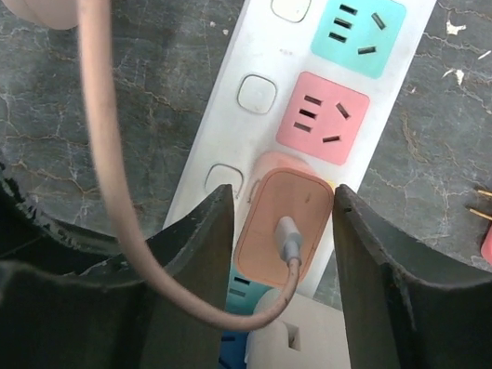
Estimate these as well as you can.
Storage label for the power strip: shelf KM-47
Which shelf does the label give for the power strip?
The label says the power strip goes on shelf KM-47.

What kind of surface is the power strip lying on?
A dark grey, scuffed surface

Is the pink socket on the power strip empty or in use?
The pink socket is empty.

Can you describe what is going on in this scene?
A dark two-fingered gripper is holding a peach-coloured plug with a cord over a white power strip. The strip has coloured sockets and round white buttons beside them. It lies on a dark, worn surface.

